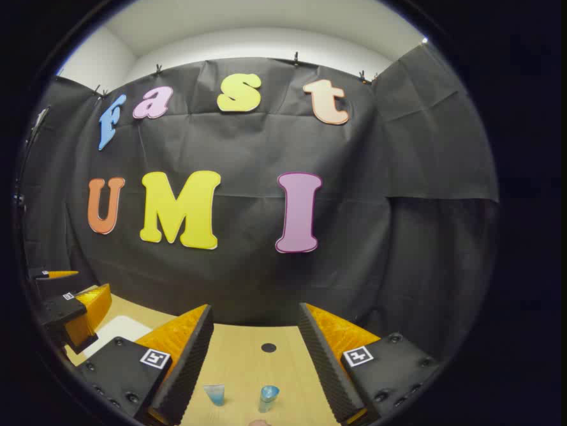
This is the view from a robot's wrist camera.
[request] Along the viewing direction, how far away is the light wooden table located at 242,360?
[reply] 51.0 cm
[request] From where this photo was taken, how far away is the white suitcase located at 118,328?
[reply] 48.4 cm
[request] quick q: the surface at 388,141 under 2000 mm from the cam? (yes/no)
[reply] Yes
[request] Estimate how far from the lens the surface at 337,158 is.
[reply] 77.0 cm
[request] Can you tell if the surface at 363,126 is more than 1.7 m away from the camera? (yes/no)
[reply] No
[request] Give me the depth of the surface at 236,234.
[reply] 72.5 cm
